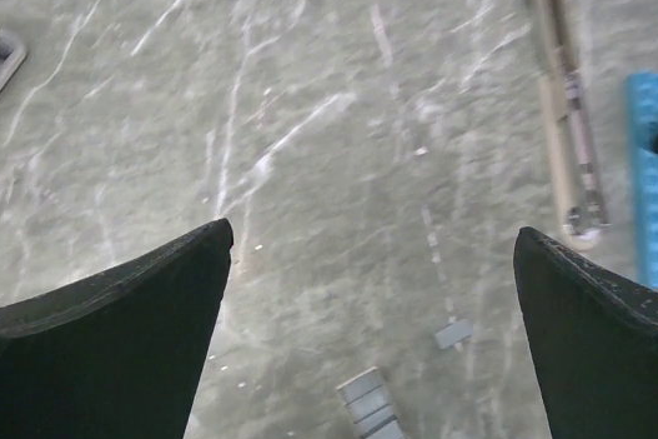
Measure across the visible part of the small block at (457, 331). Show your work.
Real size ≈ 2.8 cm
Opposite edges: (437, 343), (471, 324)
Size in the image = √((471 - 437)² + (343 - 324)²) = 39 px
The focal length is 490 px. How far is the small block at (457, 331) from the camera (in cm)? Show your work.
Distance = focal length × real size / size in the image = 490 × 2.8 / 39 = 35.2 cm
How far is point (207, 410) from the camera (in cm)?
30.6
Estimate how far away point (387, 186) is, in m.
0.373
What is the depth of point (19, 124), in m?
0.333
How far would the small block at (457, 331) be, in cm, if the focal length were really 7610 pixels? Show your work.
Distance = focal length × real size / size in the image = 7610 × 2.8 / 39 = 546.4 cm
